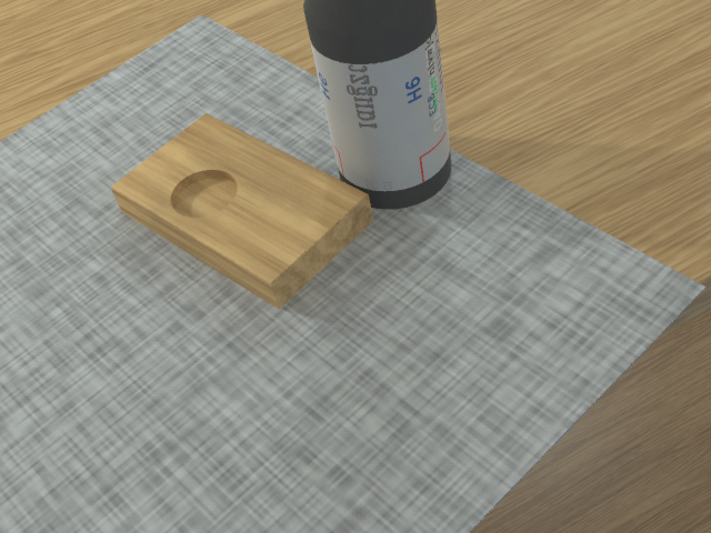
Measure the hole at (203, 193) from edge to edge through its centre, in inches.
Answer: 1.6
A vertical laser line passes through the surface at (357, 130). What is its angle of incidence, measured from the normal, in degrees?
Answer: 90
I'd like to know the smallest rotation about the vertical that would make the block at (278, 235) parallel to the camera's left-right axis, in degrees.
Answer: 41
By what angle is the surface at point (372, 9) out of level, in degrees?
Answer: 59
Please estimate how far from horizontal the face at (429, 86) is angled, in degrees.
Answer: 90
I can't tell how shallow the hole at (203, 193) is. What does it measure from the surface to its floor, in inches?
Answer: 0.3
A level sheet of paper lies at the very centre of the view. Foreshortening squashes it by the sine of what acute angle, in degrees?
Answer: 47
